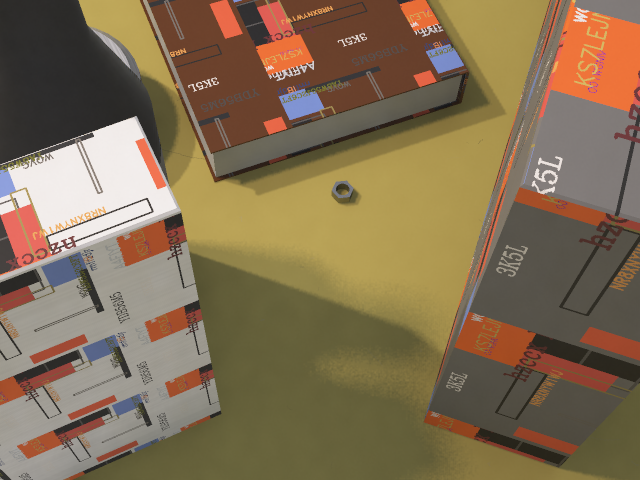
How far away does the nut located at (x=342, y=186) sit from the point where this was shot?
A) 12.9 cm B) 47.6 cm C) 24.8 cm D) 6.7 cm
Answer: B)
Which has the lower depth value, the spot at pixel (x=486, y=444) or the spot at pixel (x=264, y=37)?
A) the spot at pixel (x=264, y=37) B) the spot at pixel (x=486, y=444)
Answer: B)
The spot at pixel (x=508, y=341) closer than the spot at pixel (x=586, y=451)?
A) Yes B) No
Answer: A)
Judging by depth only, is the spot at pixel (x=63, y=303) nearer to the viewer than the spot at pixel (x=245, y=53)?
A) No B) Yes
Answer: B)
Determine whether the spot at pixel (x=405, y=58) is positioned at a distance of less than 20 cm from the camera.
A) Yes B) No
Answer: B)
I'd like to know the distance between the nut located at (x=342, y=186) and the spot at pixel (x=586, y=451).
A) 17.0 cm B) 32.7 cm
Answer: A)
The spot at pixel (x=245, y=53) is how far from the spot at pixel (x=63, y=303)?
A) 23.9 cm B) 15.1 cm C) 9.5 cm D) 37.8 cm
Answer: A)
